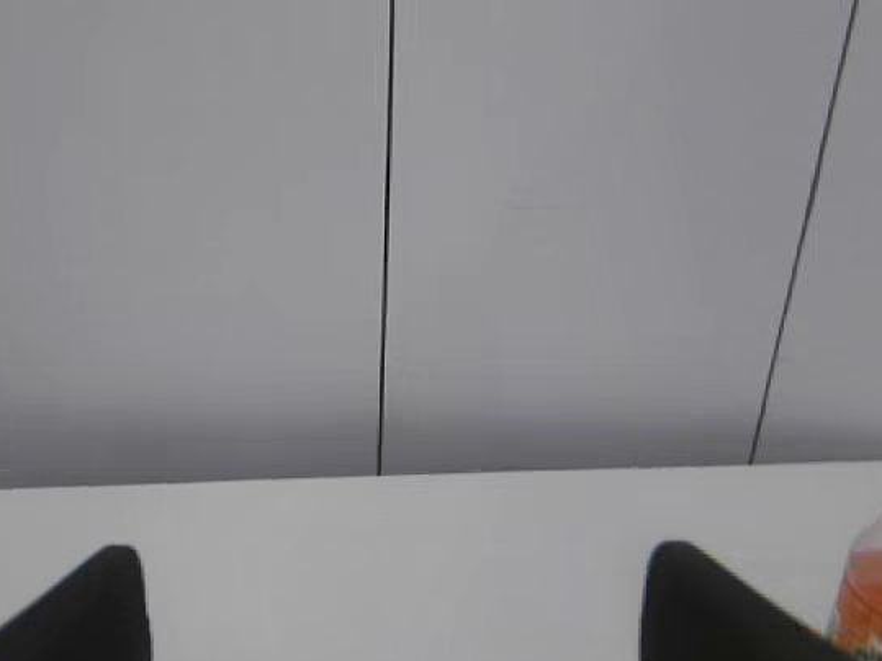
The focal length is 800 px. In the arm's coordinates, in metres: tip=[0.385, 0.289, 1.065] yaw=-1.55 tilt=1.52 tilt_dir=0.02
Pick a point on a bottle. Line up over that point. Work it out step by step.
Bottle: at (871, 598)
Spot straight below the gripper: below the picture
Error right in the picture ≈ 0.182 m
Error up in the picture ≈ 0.146 m
Picture right, in the arm's axes = (cos(yaw), sin(yaw)) = (cos(-1.55), sin(-1.55)) = (0.021, -1.000)
Picture up, in the arm's axes = (-sin(yaw), cos(yaw)) = (1.000, 0.021)
Move = error right · picture right + error up · picture up = 0.182 · (0.021, -1.000) + 0.146 · (1.000, 0.021) = (0.150, -0.179) m
New position = tip + move = (0.385, 0.289) + (0.150, -0.179) = (0.535, 0.110) m
Length of the move = √(0.150² + (-0.179)²) = 0.234 m
Lined up before the move (within 0.02 m)? 0.234 ≥ 0.02, so no
